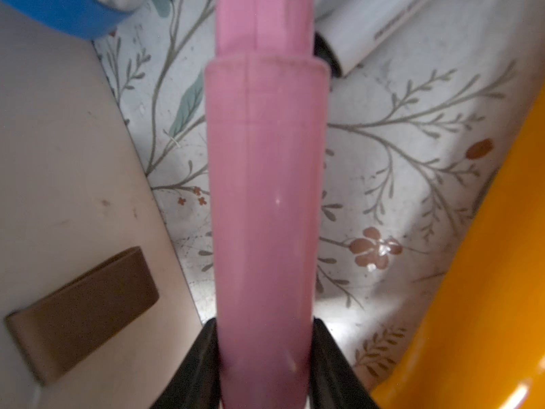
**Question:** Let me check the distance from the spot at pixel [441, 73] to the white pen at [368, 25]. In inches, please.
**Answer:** 1.2 inches

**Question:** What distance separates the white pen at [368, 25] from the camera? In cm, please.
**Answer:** 7.0 centimetres

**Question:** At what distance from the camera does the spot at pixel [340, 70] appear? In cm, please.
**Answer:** 7.7 centimetres

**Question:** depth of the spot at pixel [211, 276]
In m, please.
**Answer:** 0.118 metres

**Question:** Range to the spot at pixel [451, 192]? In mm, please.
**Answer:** 88 millimetres

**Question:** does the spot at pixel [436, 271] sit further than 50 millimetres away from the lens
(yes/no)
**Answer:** Yes

